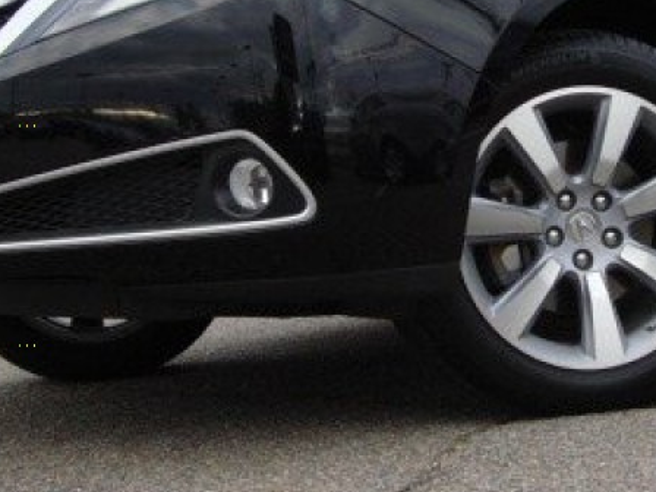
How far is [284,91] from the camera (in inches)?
112

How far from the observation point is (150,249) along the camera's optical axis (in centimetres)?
290

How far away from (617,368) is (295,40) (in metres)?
0.92

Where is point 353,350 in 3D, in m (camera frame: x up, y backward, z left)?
(-0.28, -4.32, -0.07)

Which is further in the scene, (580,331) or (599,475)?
(580,331)

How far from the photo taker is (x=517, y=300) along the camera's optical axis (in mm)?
3061

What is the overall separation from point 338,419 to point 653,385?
658 mm

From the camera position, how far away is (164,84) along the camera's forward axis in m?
2.84

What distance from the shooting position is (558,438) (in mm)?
2965

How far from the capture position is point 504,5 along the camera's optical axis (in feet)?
9.84

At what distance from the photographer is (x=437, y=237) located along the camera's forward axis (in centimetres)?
293

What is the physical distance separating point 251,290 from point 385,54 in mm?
490

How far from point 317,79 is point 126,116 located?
34cm

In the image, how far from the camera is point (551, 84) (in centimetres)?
309

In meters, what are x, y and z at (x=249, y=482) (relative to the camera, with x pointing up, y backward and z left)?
(-0.42, -2.88, 0.14)

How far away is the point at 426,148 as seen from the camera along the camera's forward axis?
291 centimetres

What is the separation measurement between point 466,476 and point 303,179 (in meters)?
0.60

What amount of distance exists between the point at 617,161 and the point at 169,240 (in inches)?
35.9

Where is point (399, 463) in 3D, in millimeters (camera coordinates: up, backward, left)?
(-393, -2910, -129)
